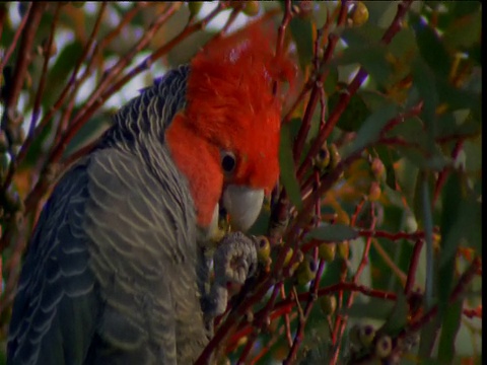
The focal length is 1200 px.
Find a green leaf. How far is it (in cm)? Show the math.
Location: (448, 236)
Edge pixels: (441, 310), (454, 173)
Apparent size = sqrt((454 - 441)**2 + (310 - 173)**2) = 138 px
True size ~ 5.4 cm
Distance = focal length * true size / apparent size = 1200 * 5.4 / 138 = 47.0 cm
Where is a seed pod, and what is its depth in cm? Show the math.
Location: (322, 159)
Edge pixels: (320, 172), (325, 144)
Apparent size = sqrt((325 - 320)**2 + (172 - 144)**2) = 28 px
True size ~ 1.3 cm
Distance = focal length * true size / apparent size = 1200 * 1.3 / 28 = 55.7 cm
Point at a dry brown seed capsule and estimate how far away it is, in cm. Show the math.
Location: (305, 271)
Edge pixels: (300, 284), (311, 258)
Apparent size = sqrt((311 - 300)**2 + (284 - 258)**2) = 28 px
True size ~ 1.3 cm
Distance = focal length * true size / apparent size = 1200 * 1.3 / 28 = 55.7 cm
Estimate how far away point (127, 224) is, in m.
0.620
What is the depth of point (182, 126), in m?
0.690
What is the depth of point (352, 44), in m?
0.494
